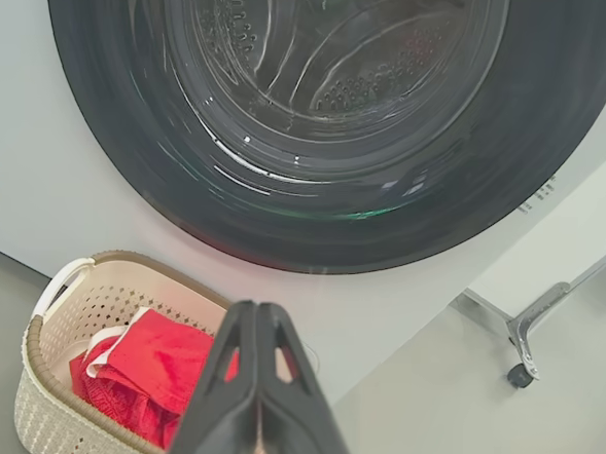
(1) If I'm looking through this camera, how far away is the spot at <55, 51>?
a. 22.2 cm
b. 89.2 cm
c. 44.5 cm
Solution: c. 44.5 cm
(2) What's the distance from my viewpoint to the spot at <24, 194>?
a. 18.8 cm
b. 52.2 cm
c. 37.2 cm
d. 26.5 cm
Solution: b. 52.2 cm
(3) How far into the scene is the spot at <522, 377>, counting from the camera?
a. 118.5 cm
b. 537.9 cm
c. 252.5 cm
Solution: a. 118.5 cm
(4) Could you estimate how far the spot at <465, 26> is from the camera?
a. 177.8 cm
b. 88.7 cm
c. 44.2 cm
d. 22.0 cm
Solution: c. 44.2 cm
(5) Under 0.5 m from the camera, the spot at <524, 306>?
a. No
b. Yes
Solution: a. No
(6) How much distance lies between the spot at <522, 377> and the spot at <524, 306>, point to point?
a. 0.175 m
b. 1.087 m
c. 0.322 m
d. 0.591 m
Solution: a. 0.175 m
